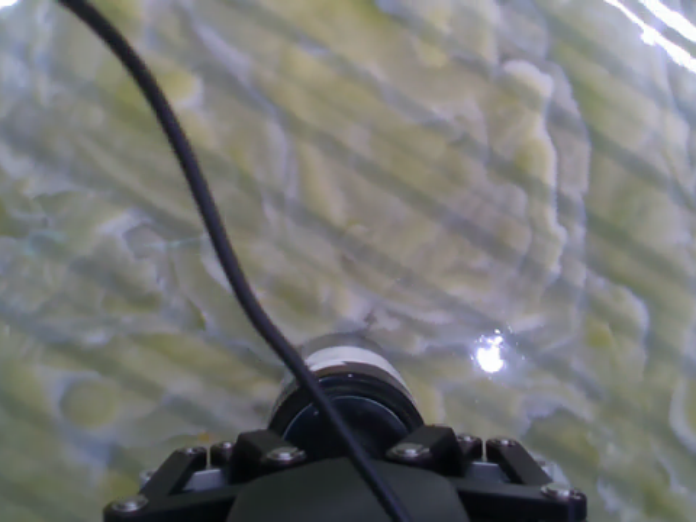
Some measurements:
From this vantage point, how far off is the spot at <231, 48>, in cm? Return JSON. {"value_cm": 34.1}
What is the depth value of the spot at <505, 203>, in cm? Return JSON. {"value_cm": 35.9}
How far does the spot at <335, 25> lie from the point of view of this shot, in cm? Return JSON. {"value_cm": 34.6}
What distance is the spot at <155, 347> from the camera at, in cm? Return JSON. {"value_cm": 34.6}
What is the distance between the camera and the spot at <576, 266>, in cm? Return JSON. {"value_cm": 36.5}
